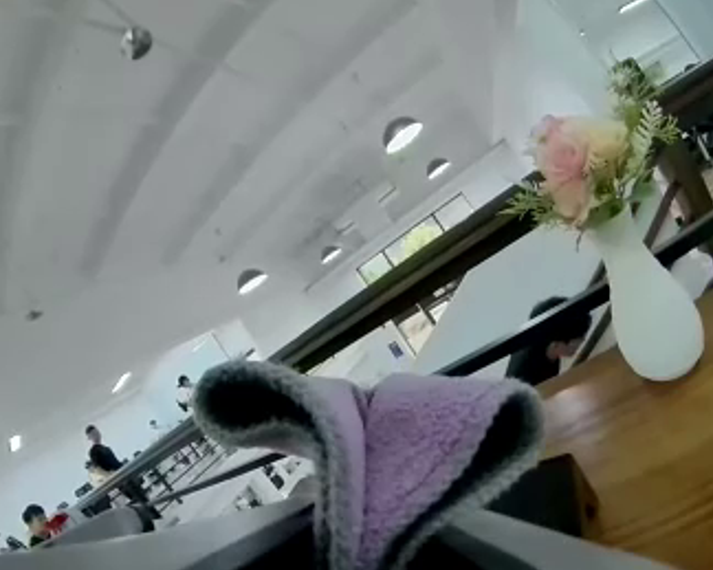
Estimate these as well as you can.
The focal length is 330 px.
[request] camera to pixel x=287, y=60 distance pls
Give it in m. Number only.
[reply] 3.537
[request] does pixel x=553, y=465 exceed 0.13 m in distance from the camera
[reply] Yes.
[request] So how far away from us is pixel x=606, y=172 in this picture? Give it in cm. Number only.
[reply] 28.4
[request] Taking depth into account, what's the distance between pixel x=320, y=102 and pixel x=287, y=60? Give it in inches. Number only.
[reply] 31.6
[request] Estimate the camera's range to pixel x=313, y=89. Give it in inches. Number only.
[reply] 159.5
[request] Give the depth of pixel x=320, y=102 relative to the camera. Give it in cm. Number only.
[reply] 426.2
